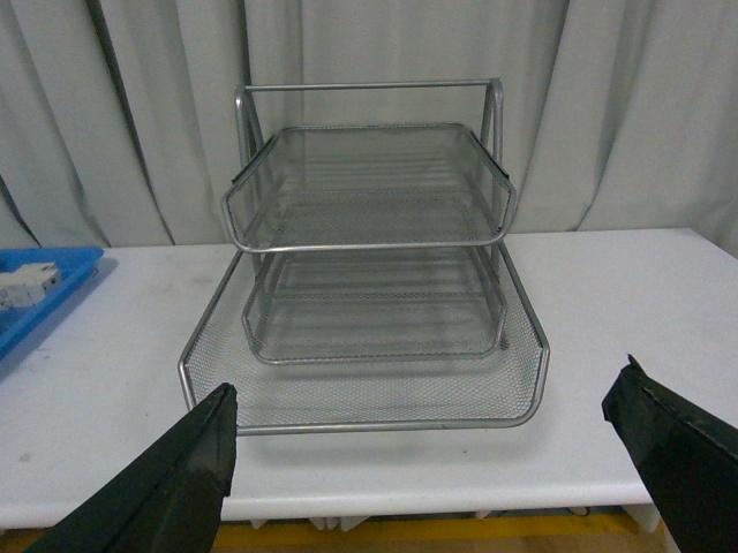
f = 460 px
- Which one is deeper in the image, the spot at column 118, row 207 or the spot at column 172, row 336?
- the spot at column 118, row 207
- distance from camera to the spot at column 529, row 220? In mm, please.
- approximately 746 mm
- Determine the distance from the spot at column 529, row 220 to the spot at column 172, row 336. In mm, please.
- approximately 561 mm
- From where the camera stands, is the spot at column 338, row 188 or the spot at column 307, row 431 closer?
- the spot at column 307, row 431
